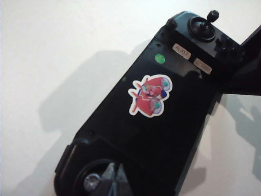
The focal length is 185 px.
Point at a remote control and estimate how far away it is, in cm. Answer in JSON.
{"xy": [159, 123], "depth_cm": 15.3}
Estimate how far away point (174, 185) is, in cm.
13.7
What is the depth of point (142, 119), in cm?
15.0
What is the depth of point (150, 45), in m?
0.182
